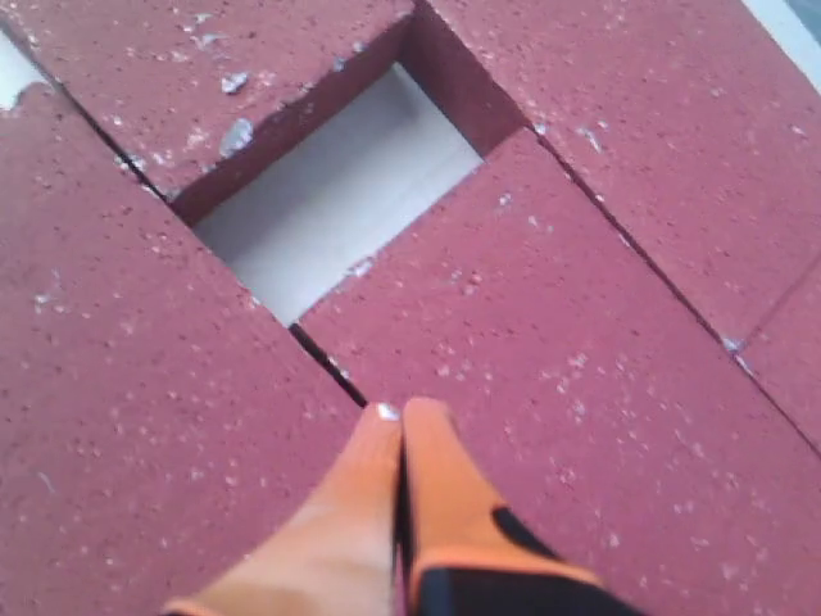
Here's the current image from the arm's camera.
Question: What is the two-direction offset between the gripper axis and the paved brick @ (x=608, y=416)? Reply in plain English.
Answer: The alignment correction needed for the paved brick @ (x=608, y=416) in the tool frame is 75 millimeters to the right and 57 millimeters down.

